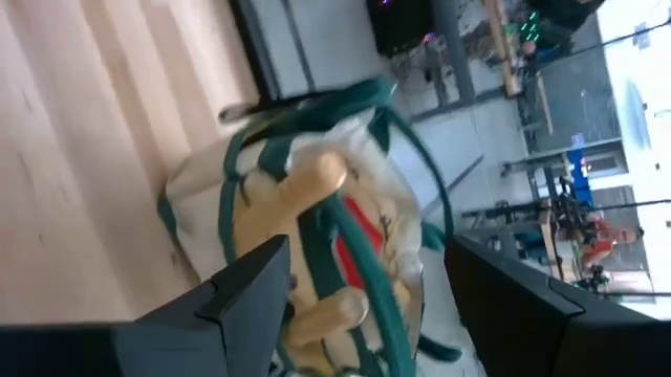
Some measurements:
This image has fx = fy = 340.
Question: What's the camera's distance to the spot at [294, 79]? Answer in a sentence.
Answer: I'd estimate 1.79m.

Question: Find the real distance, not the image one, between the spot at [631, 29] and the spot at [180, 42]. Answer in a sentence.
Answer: I get 4.67m.

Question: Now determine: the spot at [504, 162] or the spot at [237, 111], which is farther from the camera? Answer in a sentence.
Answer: The spot at [504, 162] is further.

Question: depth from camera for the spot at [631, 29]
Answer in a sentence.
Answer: It's about 3.44m away.

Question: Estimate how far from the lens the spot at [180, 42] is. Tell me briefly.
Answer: Close to 0.29m.

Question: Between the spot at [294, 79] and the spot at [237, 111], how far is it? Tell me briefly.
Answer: 1.63m

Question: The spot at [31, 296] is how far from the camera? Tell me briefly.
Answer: Estimated at 0.19m.

